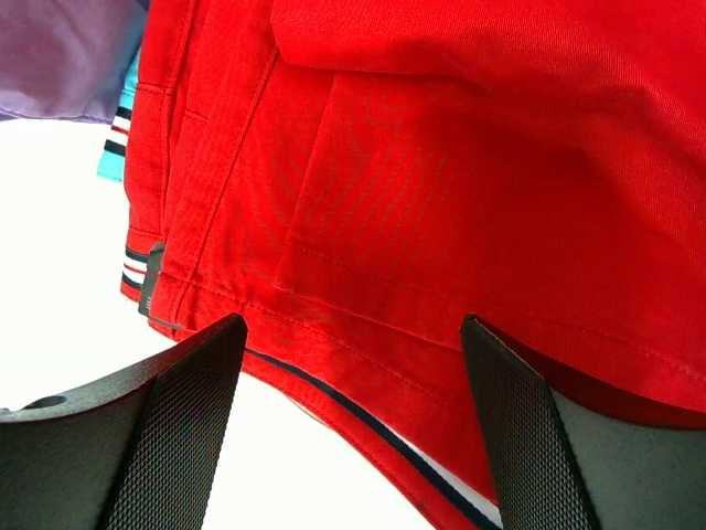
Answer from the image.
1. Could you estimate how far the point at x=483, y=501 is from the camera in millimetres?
138
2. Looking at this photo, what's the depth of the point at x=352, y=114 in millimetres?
167
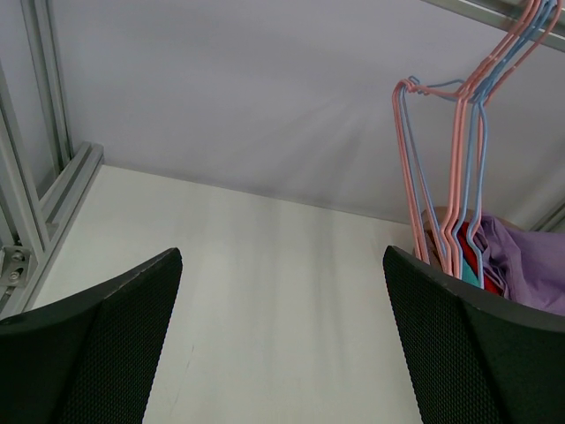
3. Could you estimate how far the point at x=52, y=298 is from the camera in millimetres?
499
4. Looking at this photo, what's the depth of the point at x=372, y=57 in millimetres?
603
